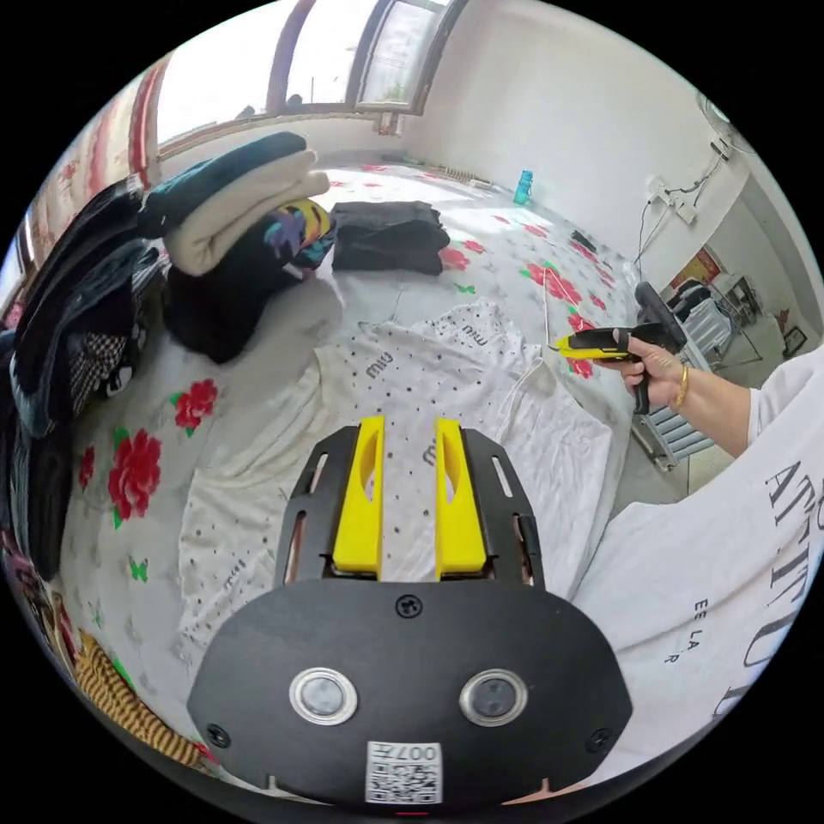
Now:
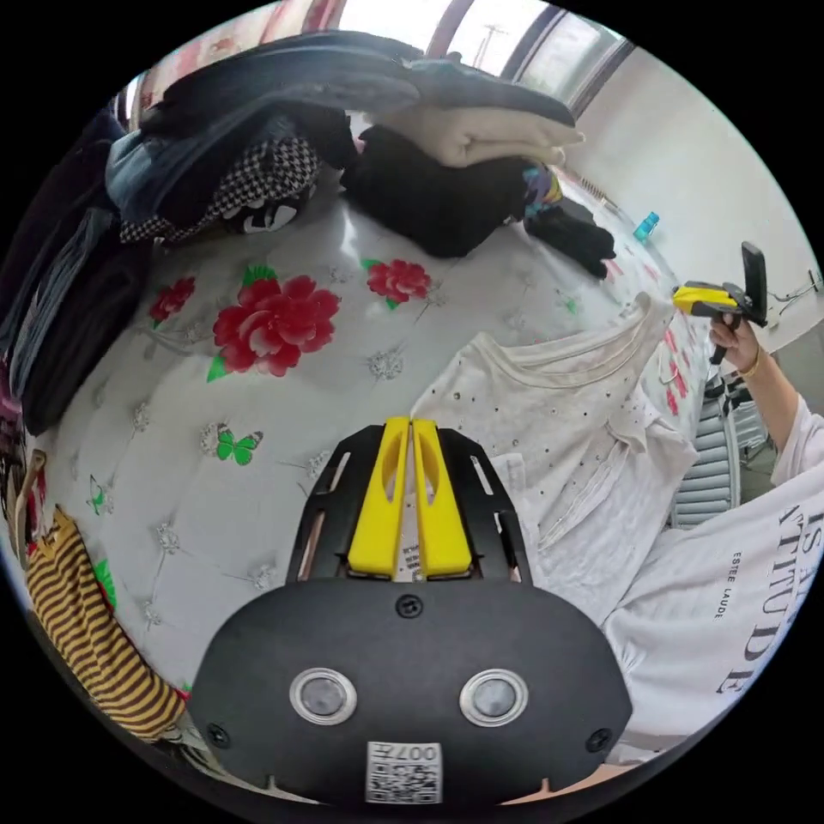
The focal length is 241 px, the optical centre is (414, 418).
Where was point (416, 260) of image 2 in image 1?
[208, 375]
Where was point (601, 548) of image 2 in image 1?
hidden
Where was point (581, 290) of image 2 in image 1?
[402, 302]
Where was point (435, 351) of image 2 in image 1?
[222, 463]
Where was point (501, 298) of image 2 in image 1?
[283, 373]
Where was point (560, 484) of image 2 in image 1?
hidden
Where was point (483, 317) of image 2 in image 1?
[262, 406]
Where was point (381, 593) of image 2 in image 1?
on the gripper
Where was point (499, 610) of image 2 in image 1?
on the gripper
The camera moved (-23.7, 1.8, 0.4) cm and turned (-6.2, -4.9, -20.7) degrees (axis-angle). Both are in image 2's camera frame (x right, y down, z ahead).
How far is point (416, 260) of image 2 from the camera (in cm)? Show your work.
Match in image 1: (208, 375)
Lens distortion: too large to triangulate
Estimated depth ≈ 28.4 cm
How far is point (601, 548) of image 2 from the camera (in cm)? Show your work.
Match in image 1: hidden, so can't triangulate
Estimated depth ≈ 24.1 cm
